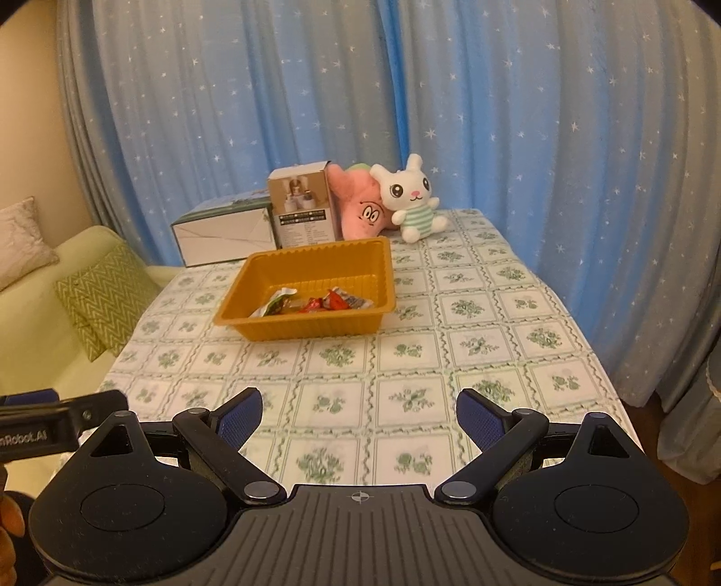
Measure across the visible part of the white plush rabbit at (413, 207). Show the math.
True size ≈ 15.9 cm
Opposite edges: (397, 170), (426, 236)
Size in pixels = √((426 − 397)² + (236 − 170)²) = 72 px
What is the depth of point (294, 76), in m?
0.801
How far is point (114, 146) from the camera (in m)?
1.103
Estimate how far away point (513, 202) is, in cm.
88.2
